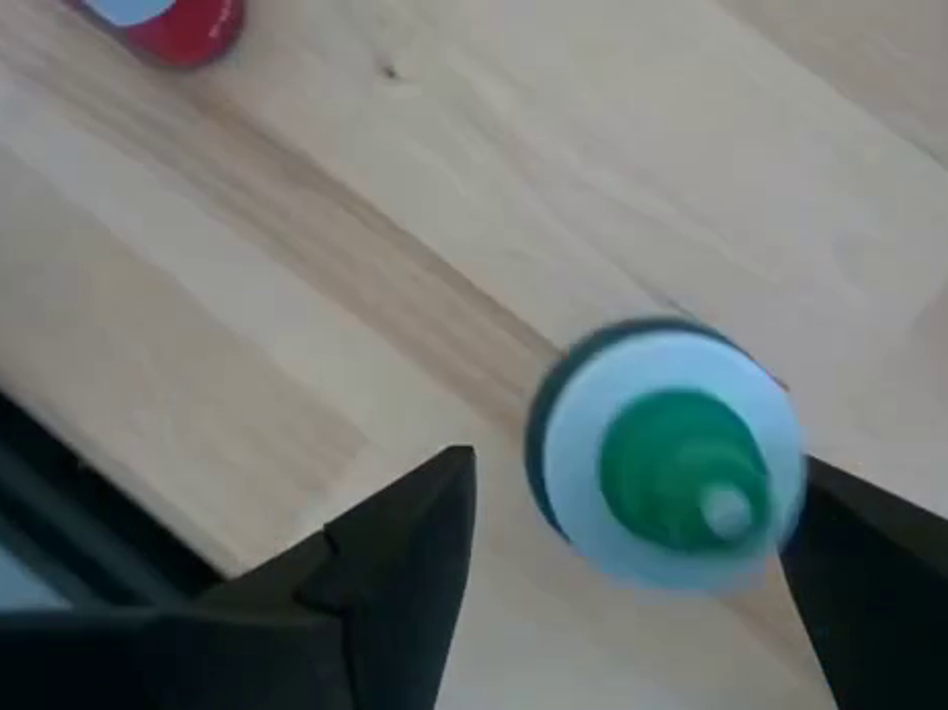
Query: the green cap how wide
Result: About 1.6 cm, judging by the image.
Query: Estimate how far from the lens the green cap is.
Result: Maybe 6.0 cm.
